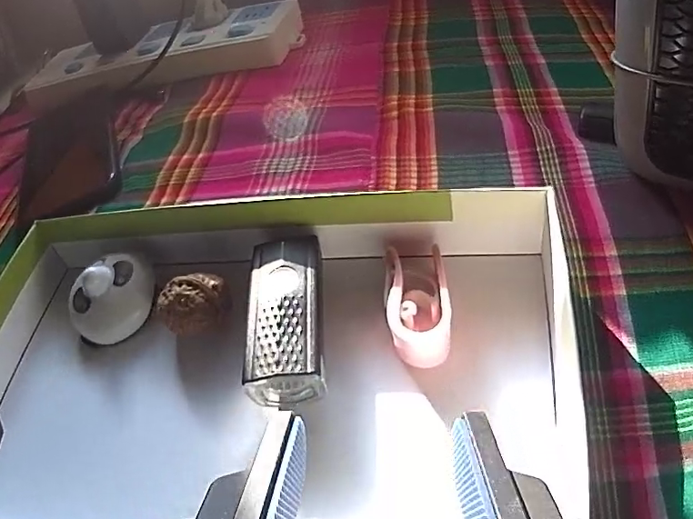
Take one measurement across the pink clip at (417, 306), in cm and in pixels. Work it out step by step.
Actual size ~ 2.2 cm
Edges: (385, 306), (450, 306)
Apparent size = 450 - 385 = 65 px
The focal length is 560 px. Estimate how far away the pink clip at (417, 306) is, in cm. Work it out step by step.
Depth = focal length * actual size / apparent size = 560 * 2.2 / 65 = 19.0 cm
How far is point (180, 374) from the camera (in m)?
0.210
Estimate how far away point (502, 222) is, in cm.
20.9
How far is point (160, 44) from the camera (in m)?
0.392
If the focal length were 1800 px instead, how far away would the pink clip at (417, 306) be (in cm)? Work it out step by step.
Depth = focal length * actual size / apparent size = 1800 * 2.2 / 65 = 60.9 cm
